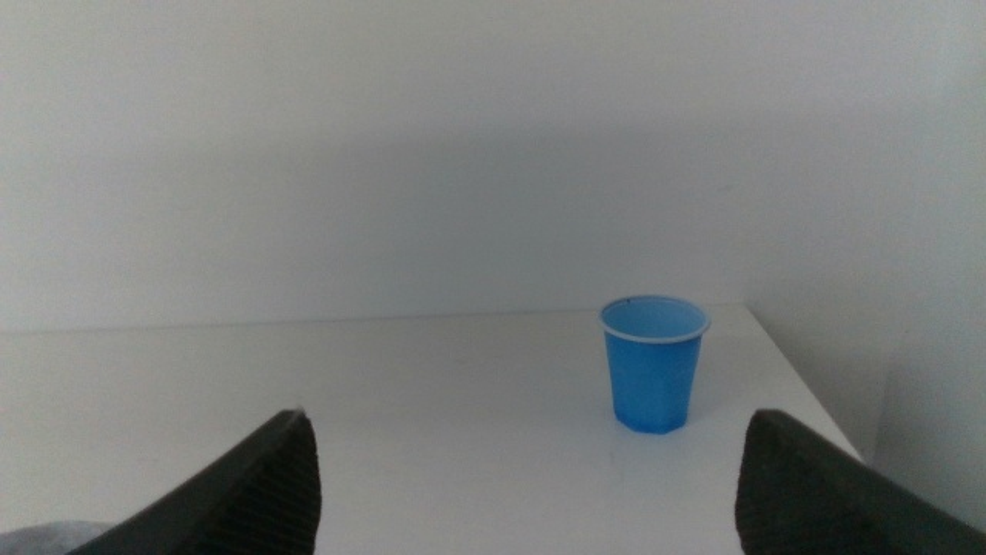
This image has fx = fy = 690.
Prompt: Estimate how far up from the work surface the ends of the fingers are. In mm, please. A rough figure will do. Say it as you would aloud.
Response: one hundred ninety-three millimetres

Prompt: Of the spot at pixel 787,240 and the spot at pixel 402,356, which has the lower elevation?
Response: the spot at pixel 402,356

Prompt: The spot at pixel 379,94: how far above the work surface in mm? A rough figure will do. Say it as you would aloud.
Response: two hundred twelve millimetres

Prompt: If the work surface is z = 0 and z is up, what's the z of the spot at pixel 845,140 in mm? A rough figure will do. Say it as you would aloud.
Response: one hundred fifty-one millimetres

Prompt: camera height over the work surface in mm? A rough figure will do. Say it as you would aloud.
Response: two hundred sixty-five millimetres

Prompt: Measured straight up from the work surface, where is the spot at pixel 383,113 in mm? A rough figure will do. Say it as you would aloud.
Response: one hundred ninety-six millimetres

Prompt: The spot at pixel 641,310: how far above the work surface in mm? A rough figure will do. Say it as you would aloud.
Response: seventy-three millimetres

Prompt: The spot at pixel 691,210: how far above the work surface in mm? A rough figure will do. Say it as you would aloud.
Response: ninety-six millimetres

